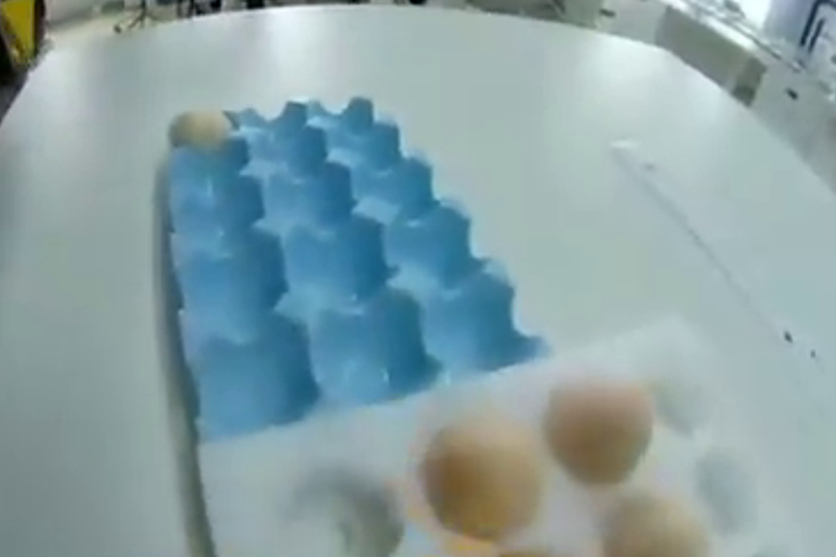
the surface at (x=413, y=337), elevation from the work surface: 2.8 cm
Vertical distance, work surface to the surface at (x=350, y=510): 3.2 cm
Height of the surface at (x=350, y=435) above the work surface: 3.3 cm
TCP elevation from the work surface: 4.8 cm
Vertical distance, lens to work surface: 18.2 cm
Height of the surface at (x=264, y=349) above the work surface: 2.5 cm
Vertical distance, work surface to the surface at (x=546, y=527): 3.4 cm
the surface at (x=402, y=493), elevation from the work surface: 3.2 cm
